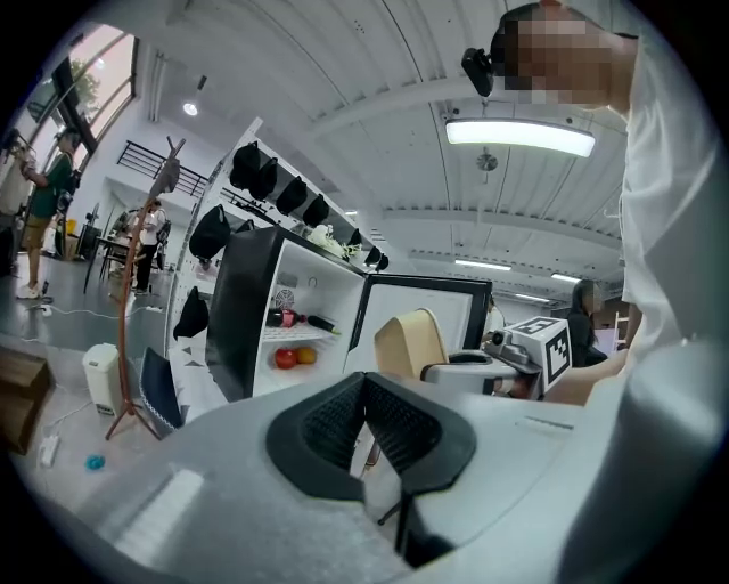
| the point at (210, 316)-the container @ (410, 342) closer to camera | the container @ (410, 342) |
